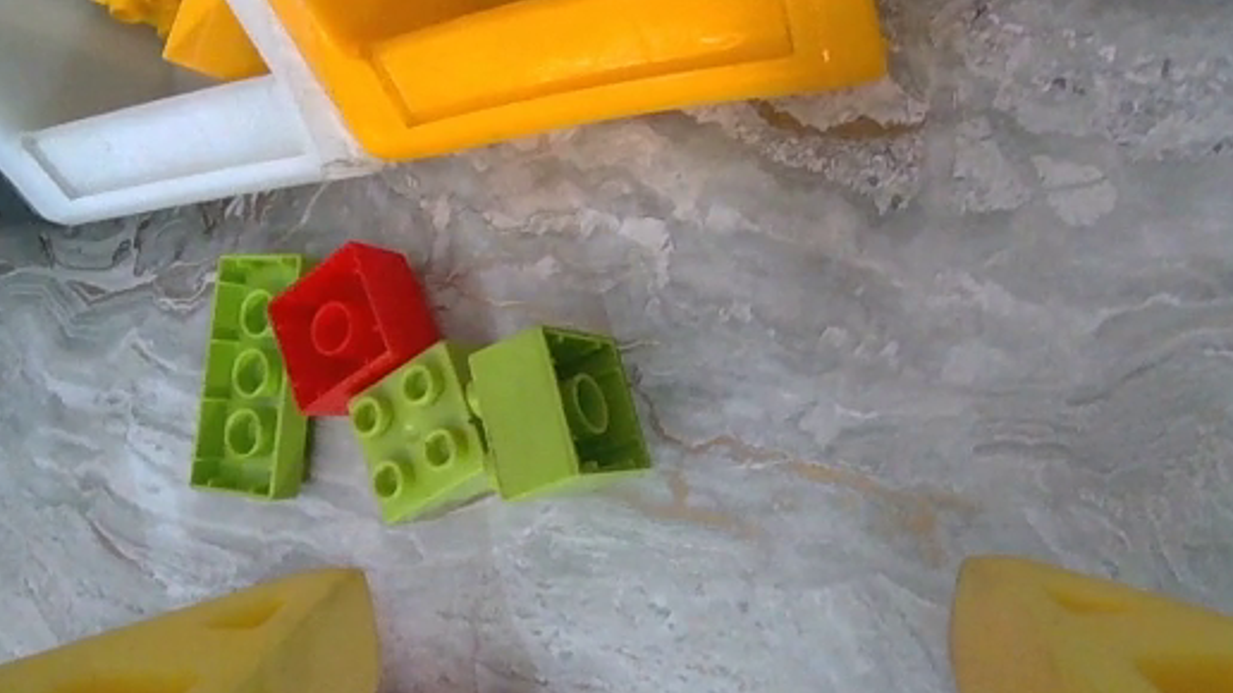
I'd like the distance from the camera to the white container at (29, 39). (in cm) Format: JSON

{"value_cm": 25.8}

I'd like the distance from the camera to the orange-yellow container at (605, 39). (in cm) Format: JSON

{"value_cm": 18.3}

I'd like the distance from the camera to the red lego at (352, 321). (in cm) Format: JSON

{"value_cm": 22.2}

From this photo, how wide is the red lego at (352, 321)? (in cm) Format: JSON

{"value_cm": 3.8}

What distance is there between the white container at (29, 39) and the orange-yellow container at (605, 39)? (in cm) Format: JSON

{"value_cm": 18.2}

